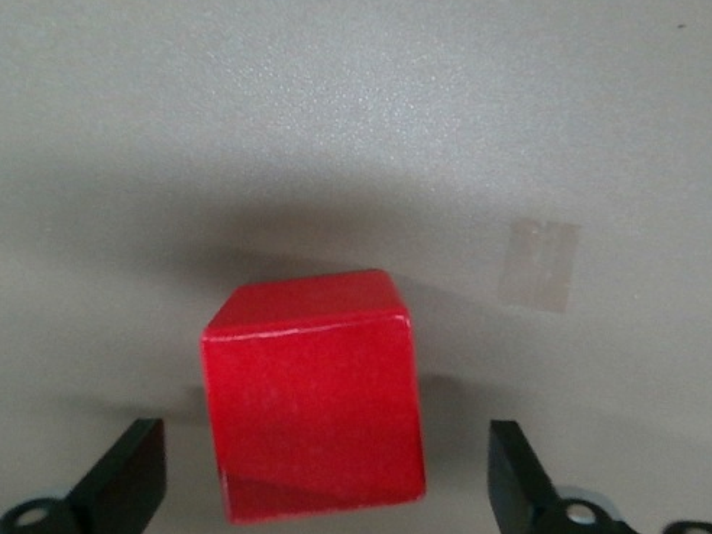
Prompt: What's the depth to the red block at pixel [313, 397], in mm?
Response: From the lens, the red block at pixel [313, 397] is about 130 mm away.

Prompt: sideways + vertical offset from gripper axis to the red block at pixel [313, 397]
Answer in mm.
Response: To center the red block at pixel [313, 397] on the tool axis, the gripper moves 1 mm left and 25 mm up.

